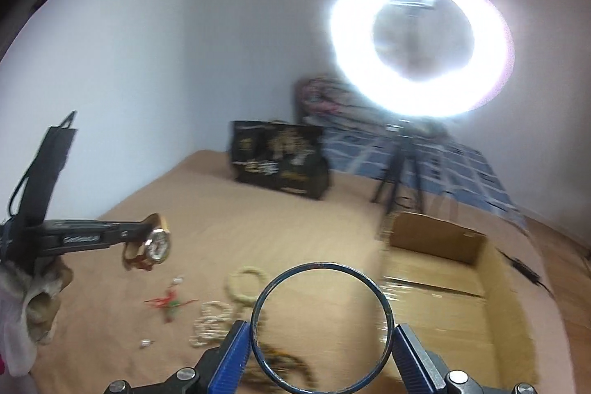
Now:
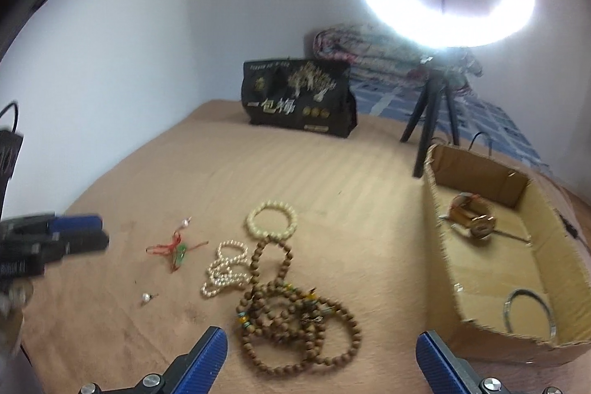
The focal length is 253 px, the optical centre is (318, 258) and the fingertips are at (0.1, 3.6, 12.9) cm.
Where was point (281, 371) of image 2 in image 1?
out of view
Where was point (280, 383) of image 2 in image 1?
out of view
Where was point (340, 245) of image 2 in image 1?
[306, 308]
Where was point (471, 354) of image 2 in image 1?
out of view
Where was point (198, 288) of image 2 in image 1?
[188, 339]
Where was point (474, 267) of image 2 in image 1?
[422, 325]
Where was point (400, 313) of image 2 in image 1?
[351, 366]
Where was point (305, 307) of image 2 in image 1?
[275, 360]
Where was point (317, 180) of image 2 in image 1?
[291, 246]
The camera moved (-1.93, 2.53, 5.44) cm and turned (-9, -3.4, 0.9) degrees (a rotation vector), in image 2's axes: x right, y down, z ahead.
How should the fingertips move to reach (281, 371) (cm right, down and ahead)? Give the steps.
Same point in image 1: out of view, so can't triangulate
Estimated depth ≈ 16.6 cm
Right of the camera ≈ -2.6 cm
Down from the camera ≈ 8.0 cm
From the fingertips = (right, down, depth) - fingertips = (-2.6, 8.0, 16.6) - (0.1, 3.6, 12.9) = (-2.7, 4.4, 3.7) cm
Between the fingers? no
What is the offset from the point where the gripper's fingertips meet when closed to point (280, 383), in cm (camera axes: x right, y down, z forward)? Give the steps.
Same point in image 1: out of view, so can't triangulate
Estimated depth ≈ 16.2 cm
Right of the camera ≈ -2.7 cm
Down from the camera ≈ 8.9 cm
From the fingertips = (right, down, depth) - fingertips = (-2.7, 8.9, 16.2) - (0.1, 3.6, 12.9) = (-2.8, 5.3, 3.3) cm
Between the fingers? no
